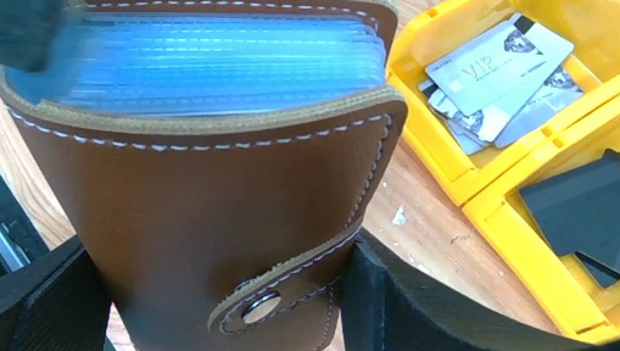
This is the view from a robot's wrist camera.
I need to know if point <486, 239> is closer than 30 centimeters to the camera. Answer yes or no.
no
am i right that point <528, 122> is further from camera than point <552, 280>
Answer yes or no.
yes
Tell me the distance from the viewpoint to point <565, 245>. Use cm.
38.5 centimeters
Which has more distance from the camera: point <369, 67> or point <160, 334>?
point <160, 334>
